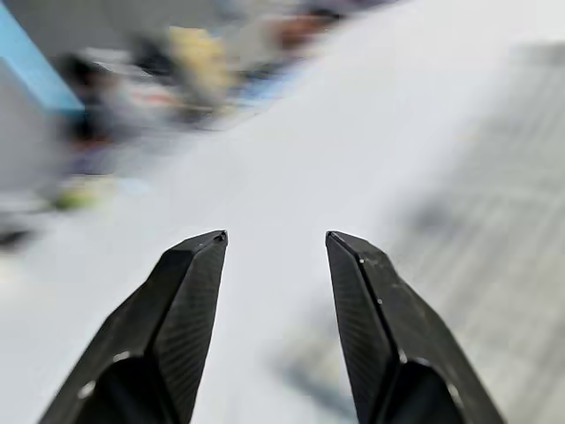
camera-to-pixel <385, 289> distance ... 2.5 in
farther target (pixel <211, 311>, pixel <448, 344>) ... Pixel <211, 311>
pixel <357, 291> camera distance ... 2.7 in
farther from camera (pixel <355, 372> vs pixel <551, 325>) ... Pixel <551, 325>
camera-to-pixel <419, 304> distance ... 2.4 in
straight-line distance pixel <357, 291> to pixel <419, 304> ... 0.6 in
